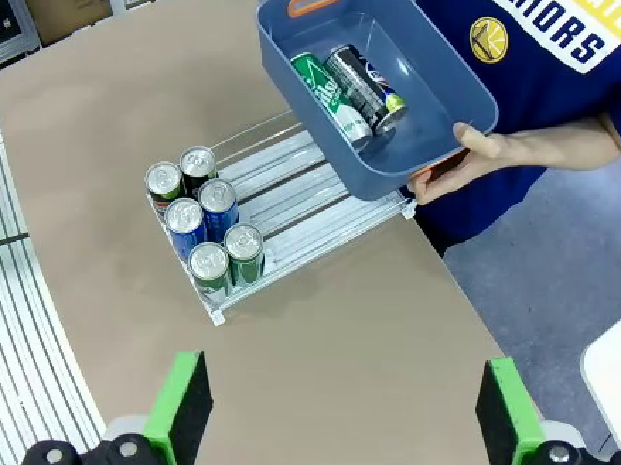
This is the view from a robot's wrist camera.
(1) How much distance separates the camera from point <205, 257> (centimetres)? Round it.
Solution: Somewhere near 65 centimetres.
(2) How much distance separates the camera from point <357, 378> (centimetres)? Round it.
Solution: Somewhere near 74 centimetres.
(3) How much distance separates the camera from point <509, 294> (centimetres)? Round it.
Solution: Somewhere near 178 centimetres.
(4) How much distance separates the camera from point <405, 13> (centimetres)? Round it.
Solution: Somewhere near 62 centimetres.
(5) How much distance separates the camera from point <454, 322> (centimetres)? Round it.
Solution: Somewhere near 78 centimetres.
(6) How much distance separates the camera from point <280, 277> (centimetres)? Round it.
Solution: Somewhere near 79 centimetres.
